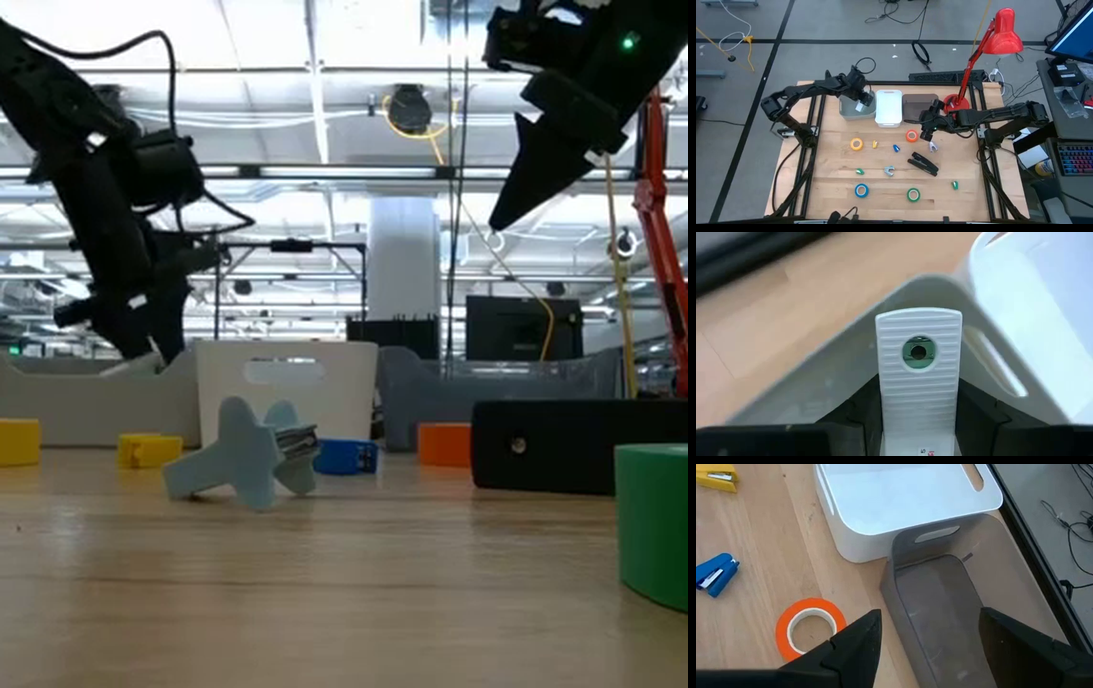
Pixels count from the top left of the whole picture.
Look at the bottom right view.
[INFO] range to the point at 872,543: 9.3 inches
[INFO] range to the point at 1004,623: 3.4 inches
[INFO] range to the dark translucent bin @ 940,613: 11.8 inches
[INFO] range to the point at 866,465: 12.9 inches
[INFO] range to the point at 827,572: 10.9 inches
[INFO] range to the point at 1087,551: 71.3 inches
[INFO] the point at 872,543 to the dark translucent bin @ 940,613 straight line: 4.9 inches
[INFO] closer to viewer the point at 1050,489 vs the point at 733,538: the point at 733,538
